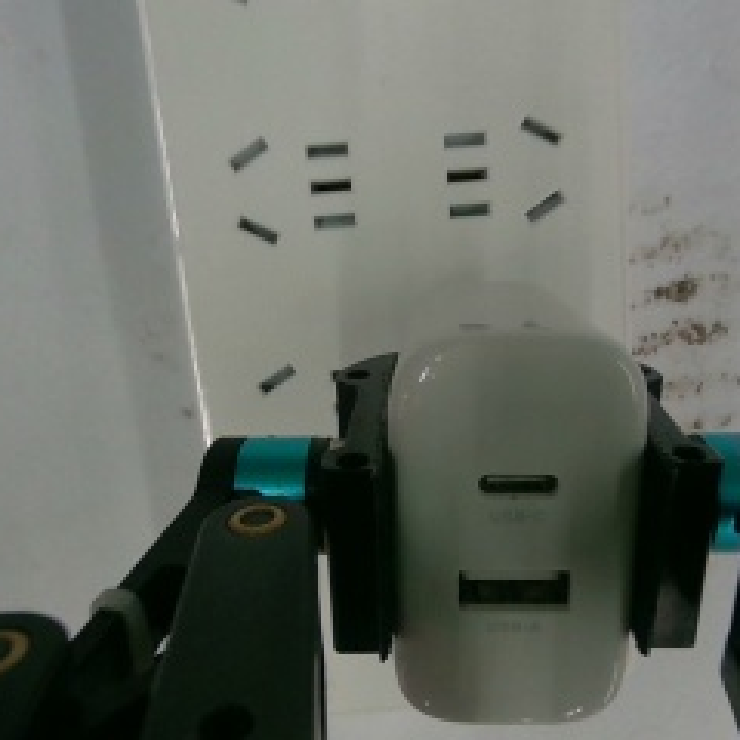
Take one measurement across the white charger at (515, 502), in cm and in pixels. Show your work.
Actual span ≈ 2.9 cm
Endpoints: (399, 502), (636, 502)
Apparent span = 636 - 399 = 237 px
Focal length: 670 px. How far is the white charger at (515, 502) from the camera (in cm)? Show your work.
Depth = focal length * actual span / apparent span = 670 * 2.9 / 237 = 8.2 cm
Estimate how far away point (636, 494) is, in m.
0.083
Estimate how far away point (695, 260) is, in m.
0.157
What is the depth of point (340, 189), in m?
0.123
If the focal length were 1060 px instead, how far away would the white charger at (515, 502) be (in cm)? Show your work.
Depth = focal length * actual span / apparent span = 1060 * 2.9 / 237 = 13.0 cm
